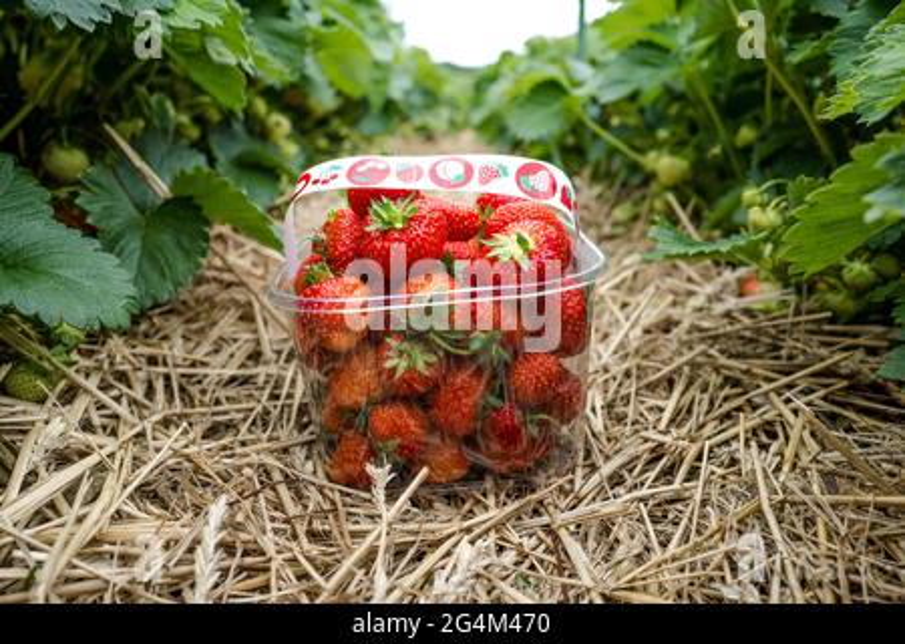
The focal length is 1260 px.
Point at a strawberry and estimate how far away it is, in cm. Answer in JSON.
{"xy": [401, 232], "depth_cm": 56.2}
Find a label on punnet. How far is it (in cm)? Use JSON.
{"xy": [447, 178], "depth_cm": 57.2}
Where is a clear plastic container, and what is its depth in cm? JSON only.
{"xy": [439, 312], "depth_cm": 54.4}
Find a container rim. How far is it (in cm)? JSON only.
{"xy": [469, 292], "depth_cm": 54.3}
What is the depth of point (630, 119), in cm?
96.6
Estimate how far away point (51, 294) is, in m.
0.57
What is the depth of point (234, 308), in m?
0.74
